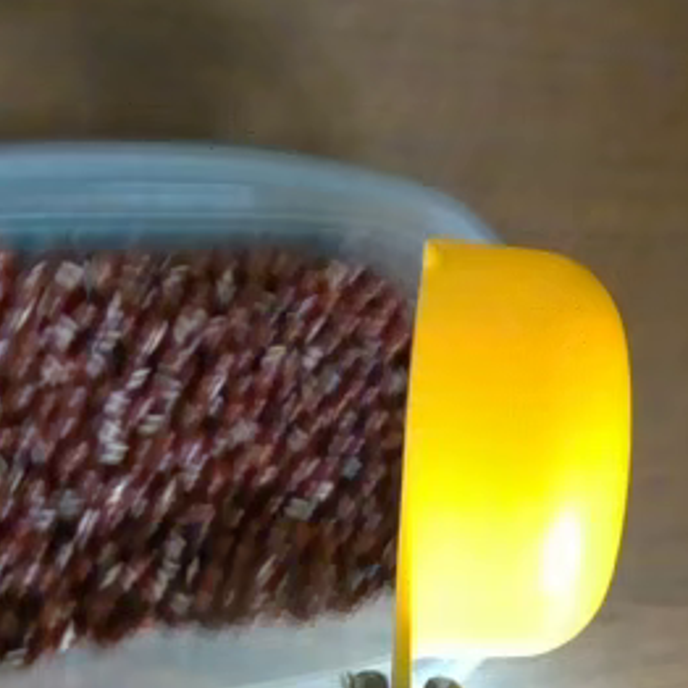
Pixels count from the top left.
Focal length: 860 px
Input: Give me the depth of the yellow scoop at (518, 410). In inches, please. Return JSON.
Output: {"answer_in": 4}
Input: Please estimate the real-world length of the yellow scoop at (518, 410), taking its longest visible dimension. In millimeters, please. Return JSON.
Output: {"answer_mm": 56}
